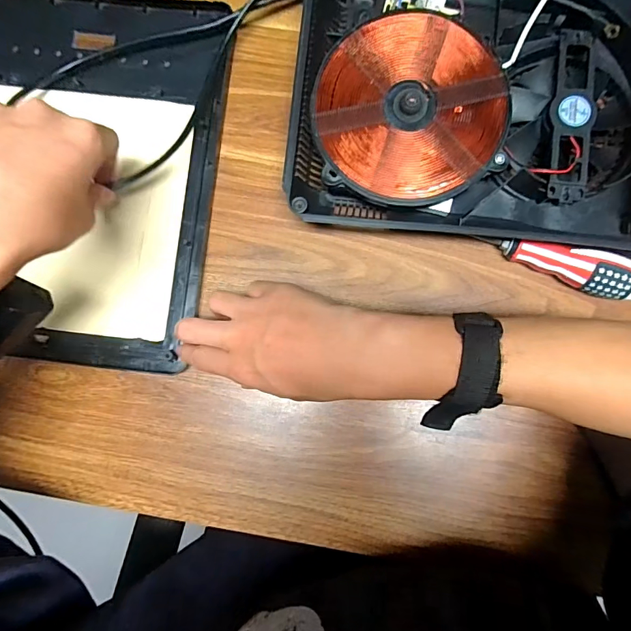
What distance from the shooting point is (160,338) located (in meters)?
0.37

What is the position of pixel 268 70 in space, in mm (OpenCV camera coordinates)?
(-45, -235, 396)

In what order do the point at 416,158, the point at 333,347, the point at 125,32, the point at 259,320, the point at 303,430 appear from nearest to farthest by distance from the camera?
the point at 333,347, the point at 259,320, the point at 416,158, the point at 303,430, the point at 125,32

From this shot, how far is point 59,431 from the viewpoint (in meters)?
0.38

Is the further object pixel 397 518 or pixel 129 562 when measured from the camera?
pixel 129 562

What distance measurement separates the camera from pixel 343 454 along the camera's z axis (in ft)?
1.18

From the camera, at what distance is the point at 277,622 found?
0.27 metres

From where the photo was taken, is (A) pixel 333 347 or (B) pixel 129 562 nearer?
(A) pixel 333 347

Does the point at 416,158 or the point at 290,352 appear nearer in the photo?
the point at 290,352

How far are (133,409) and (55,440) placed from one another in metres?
0.08

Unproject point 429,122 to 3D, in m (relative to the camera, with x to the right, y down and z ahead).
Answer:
(0.093, -0.156, 0.330)

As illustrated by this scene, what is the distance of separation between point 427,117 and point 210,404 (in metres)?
0.31

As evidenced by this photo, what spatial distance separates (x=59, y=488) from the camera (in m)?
0.37

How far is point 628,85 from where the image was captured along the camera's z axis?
0.34 m

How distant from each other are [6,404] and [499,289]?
0.47 meters

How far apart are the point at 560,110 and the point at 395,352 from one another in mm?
261

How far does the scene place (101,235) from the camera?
1.249ft

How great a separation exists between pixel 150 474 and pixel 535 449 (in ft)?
1.12

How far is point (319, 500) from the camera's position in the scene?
35.6 centimetres

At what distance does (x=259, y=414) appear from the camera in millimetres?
364

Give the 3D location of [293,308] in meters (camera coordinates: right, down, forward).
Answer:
(-0.014, -0.004, 0.273)

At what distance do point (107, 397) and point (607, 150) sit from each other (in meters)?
0.50

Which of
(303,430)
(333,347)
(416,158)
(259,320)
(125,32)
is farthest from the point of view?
(125,32)
